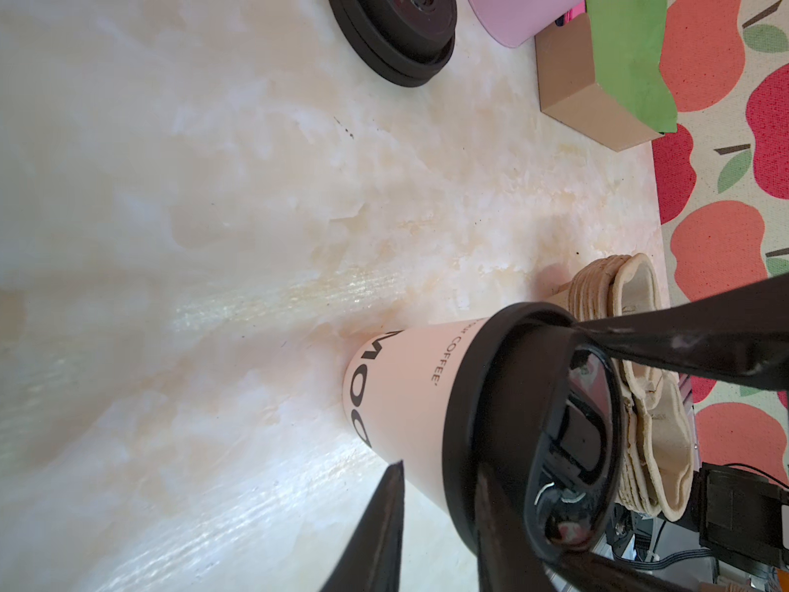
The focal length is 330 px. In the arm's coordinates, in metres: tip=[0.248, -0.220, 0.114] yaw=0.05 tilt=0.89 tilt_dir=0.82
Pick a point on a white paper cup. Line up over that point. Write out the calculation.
White paper cup: at (407, 389)
Where the gripper would land: (307, 410)
Gap right in the image ≈ 0.014 m
Gap up in the image ≈ 0.017 m
Image right, in the arm's axes = (cos(yaw), sin(yaw)) = (cos(0.05), sin(0.05)) = (0.999, 0.050)
Image up, in the arm's axes = (-sin(yaw), cos(yaw)) = (-0.050, 0.999)
Move = gap right × image right + gap up × image up = 0.014 × (0.999, 0.050) + 0.017 × (-0.050, 0.999) = (0.013, 0.018) m
Goal = tip + move = (0.248, -0.220) + (0.013, 0.018) = (0.261, -0.202) m
Length of the move = √(0.013² + 0.018²) = 0.022 m
Already lined up (within 0.02 m)? 0.022 ≥ 0.02, so no
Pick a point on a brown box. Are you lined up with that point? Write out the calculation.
Brown box: at (581, 86)
Where the gripper would land: (307, 410)
Gap right in the image ≈ 0.229 m
Gap up in the image ≈ 0.250 m
Image right, in the arm's axes = (cos(yaw), sin(yaw)) = (cos(0.05), sin(0.05)) = (0.999, 0.050)
Image up, in the arm's axes = (-sin(yaw), cos(yaw)) = (-0.050, 0.999)
Move = gap right × image right + gap up × image up = 0.229 × (0.999, 0.050) + 0.250 × (-0.050, 0.999) = (0.216, 0.261) m
Goal = tip + move = (0.248, -0.220) + (0.216, 0.261) = (0.464, 0.041) m
Length of the move = √(0.216² + 0.261²) = 0.339 m
Lined up (within 0.02 m)? 0.339 ≥ 0.02, so no
